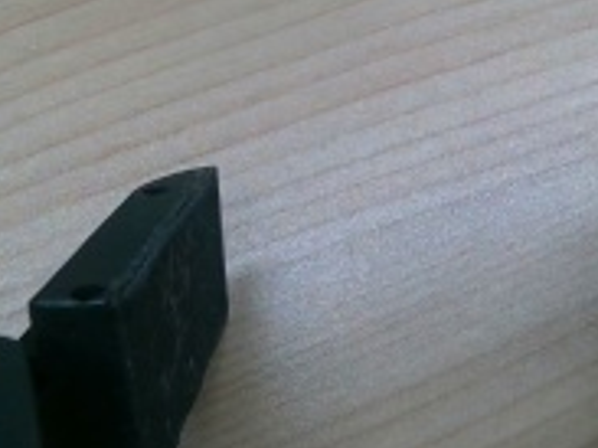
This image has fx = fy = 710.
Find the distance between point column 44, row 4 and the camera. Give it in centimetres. 14.1 cm.
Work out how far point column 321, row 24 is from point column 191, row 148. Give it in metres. 0.035 m.
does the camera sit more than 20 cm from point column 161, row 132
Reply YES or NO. NO.
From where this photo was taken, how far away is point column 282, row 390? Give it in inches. 4.0 in.
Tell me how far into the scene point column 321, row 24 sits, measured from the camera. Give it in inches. 5.2 in.
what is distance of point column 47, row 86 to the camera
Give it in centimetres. 13.1 cm.
